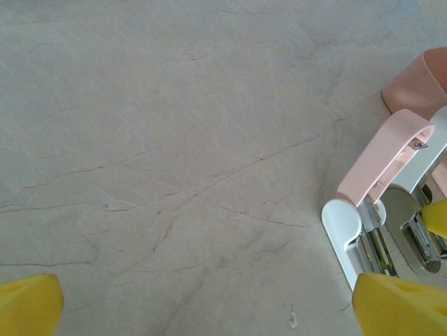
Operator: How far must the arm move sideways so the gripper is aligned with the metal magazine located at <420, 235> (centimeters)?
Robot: 14.5 cm right
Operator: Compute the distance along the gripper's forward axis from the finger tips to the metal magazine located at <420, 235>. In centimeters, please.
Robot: 9.0 cm
